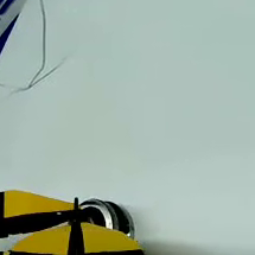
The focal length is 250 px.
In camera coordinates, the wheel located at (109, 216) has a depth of 136 millimeters.
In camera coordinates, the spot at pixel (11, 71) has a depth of 509 millimeters.
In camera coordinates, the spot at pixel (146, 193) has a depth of 149 millimeters.
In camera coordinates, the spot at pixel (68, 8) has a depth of 411 millimeters.
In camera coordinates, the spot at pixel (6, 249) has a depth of 226 millimeters.
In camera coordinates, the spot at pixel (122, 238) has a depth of 94 millimeters.
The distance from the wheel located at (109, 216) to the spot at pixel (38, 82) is 276 millimeters.
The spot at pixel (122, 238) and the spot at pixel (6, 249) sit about 202 millimeters from each other.
